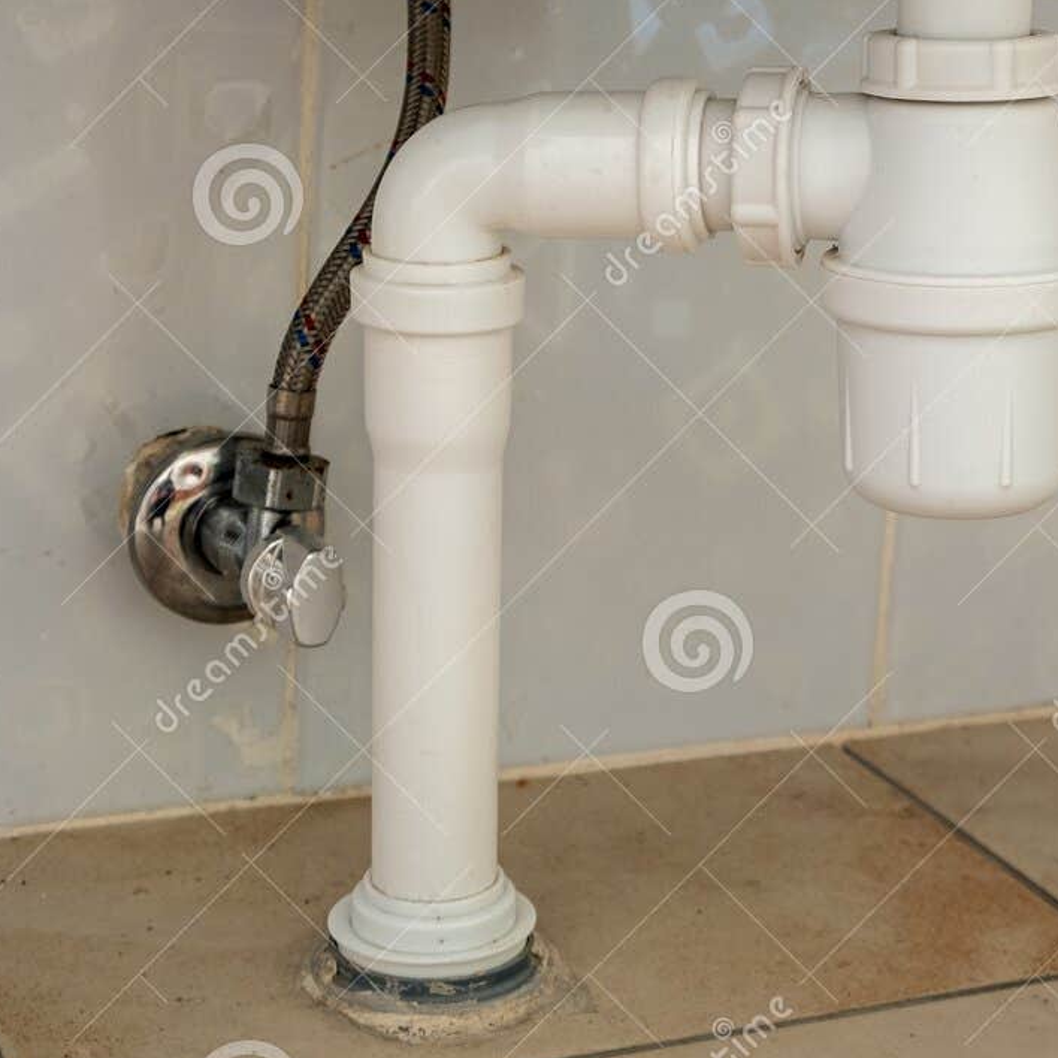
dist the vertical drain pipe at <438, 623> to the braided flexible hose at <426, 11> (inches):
7
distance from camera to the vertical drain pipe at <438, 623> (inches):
42
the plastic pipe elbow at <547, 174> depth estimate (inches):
41
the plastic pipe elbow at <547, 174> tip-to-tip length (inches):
4
